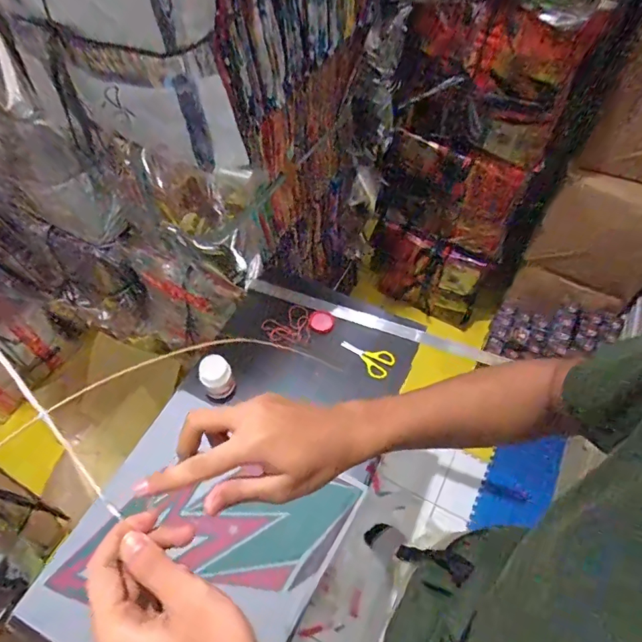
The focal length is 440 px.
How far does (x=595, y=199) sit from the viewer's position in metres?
1.270

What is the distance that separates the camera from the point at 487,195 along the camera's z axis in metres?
1.356

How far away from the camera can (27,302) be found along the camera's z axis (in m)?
1.543

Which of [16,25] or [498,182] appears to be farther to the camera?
[498,182]

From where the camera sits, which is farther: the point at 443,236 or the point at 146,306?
the point at 443,236

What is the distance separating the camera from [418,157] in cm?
141.1

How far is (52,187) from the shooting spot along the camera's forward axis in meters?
1.050

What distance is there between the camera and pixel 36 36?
690mm

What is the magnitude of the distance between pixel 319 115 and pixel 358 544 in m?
1.249

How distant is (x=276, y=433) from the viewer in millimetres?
336

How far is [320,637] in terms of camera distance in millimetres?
1235

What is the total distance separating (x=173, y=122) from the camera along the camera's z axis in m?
0.698

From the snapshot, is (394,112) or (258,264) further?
(394,112)

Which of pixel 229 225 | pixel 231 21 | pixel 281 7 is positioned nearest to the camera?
pixel 231 21

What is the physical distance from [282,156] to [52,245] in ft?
2.436

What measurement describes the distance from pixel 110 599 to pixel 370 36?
1.352 metres

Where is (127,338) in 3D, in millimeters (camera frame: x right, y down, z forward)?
(-656, 59, 1496)

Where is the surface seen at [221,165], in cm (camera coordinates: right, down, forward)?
(-17.2, -26.8, 76.2)

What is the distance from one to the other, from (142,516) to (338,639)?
1.232m

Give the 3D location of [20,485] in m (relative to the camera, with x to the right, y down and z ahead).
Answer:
(-0.931, 0.510, 1.370)

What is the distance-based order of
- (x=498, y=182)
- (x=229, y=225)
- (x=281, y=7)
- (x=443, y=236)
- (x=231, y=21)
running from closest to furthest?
(x=231, y=21) < (x=281, y=7) < (x=229, y=225) < (x=498, y=182) < (x=443, y=236)

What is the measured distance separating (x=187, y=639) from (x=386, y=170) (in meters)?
1.507

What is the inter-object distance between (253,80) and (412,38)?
1.818 ft
